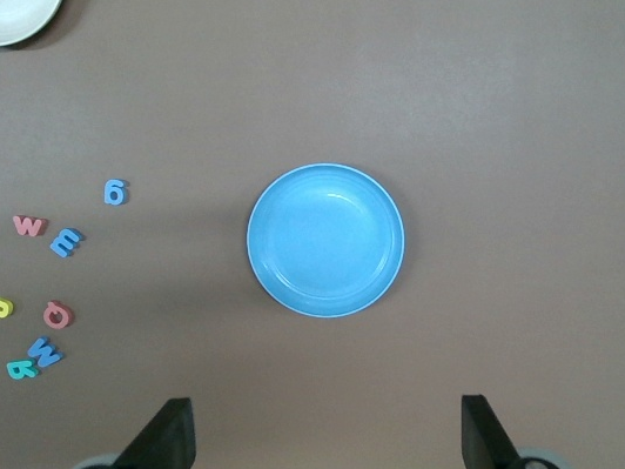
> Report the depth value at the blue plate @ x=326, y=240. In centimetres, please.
About 59.0 centimetres.
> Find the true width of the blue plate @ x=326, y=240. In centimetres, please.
About 19.8 centimetres.
